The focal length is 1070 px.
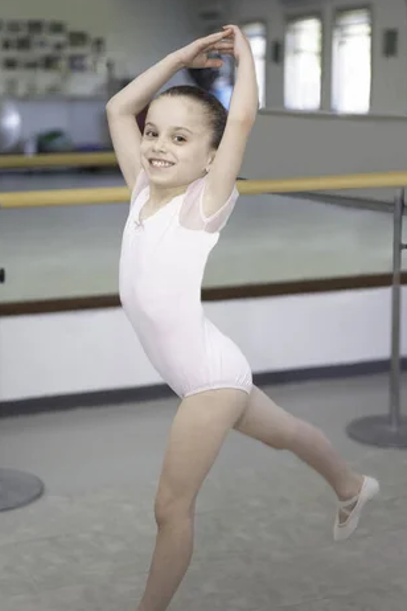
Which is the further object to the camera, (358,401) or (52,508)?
(358,401)

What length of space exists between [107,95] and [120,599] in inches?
515

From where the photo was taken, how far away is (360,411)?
3.43m

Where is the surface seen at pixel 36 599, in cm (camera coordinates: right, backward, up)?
(-33, -211, -58)

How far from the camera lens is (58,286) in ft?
12.3

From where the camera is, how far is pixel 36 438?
3154 millimetres

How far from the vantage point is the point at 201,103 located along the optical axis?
1699mm

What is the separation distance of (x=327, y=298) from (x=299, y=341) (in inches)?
7.1

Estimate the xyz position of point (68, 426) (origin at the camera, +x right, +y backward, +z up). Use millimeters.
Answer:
(-411, -3268, -367)

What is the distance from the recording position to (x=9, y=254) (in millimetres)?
4005

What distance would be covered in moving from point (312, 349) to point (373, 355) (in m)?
0.25

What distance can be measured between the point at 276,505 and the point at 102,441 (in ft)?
2.33

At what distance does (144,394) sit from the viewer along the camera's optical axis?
3519 mm

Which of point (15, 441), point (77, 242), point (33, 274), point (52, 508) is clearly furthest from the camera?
point (77, 242)

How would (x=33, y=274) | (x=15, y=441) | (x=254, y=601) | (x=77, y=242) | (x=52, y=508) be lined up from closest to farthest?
(x=254, y=601)
(x=52, y=508)
(x=15, y=441)
(x=33, y=274)
(x=77, y=242)

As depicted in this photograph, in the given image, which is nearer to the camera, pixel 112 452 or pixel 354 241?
pixel 112 452

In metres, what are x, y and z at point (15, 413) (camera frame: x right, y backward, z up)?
(-0.59, -3.36, -0.34)

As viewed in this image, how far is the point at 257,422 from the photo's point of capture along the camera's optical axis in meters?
1.89

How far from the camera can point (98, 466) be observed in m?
2.93

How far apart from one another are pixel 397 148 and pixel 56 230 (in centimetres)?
359

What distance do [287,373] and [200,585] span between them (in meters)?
1.60

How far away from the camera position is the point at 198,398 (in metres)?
1.72

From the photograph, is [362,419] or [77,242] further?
[77,242]
